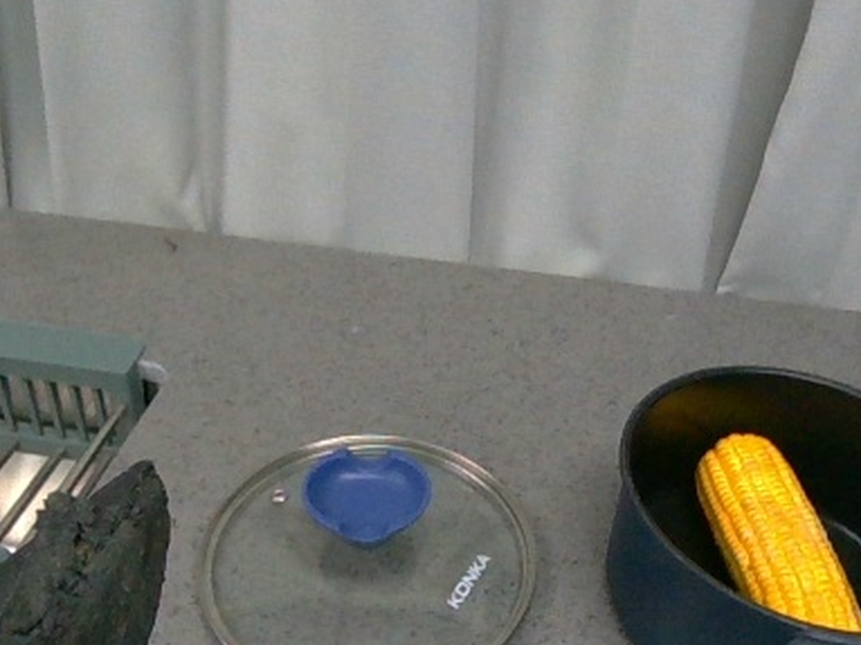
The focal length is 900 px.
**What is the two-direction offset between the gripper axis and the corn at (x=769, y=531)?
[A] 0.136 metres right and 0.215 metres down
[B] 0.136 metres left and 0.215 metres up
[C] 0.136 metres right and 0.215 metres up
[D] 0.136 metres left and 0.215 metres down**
A

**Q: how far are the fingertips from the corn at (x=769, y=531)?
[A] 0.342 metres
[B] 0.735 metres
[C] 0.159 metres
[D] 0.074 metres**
A

